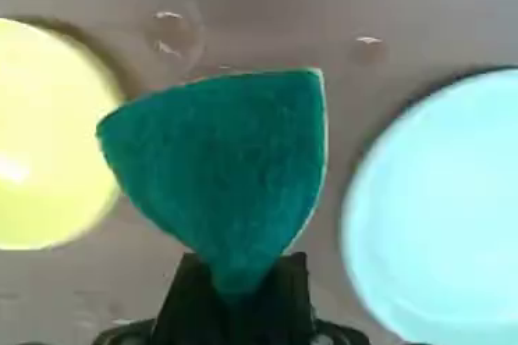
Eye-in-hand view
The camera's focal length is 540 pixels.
**Question:** To slide the mint IKEA plate at (507, 207) toward the centre of the photo, which side of it should you push on, left or right?
**Answer:** right

**Question:** If I pad the canvas so the mint IKEA plate at (507, 207) ends up centred, which side needs the extra padding, right or left?
**Answer:** right

